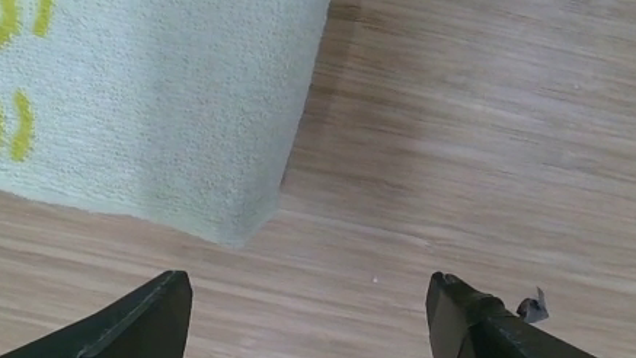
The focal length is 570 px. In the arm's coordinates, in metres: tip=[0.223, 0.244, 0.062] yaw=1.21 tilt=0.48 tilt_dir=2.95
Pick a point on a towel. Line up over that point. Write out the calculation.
Towel: at (89, 40)
Where the gripper would land: (321, 214)
Error right in the image ≈ -0.064 m
Error up in the image ≈ 0.059 m
Image right, in the arm's axes = (cos(yaw), sin(yaw)) = (cos(1.21), sin(1.21)) = (0.353, 0.936)
Image up, in the arm's axes = (-sin(yaw), cos(yaw)) = (-0.936, 0.353)
Move = error right × image right + error up × image up = -0.064 × (0.353, 0.936) + 0.059 × (-0.936, 0.353) = (-0.078, -0.039) m
New position = tip + move = (0.223, 0.244) + (-0.078, -0.039) = (0.145, 0.205) m
Length of the move = √((-0.078)² + (-0.039)²) = 0.087 m
Already lined up (within 0.02 m)? 0.087 ≥ 0.02, so no
